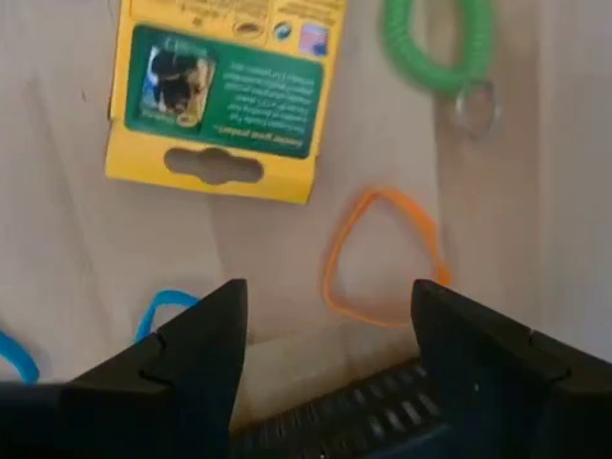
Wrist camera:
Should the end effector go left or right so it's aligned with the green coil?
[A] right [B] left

[A] right

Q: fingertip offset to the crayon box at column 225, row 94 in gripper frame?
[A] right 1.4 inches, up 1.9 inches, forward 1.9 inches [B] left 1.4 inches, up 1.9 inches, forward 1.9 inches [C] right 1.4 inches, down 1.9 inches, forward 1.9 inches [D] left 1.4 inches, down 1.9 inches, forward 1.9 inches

[B] left 1.4 inches, up 1.9 inches, forward 1.9 inches

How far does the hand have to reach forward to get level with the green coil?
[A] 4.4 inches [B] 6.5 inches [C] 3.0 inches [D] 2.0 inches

[C] 3.0 inches

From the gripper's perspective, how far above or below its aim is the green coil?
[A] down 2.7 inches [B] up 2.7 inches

[B] up 2.7 inches

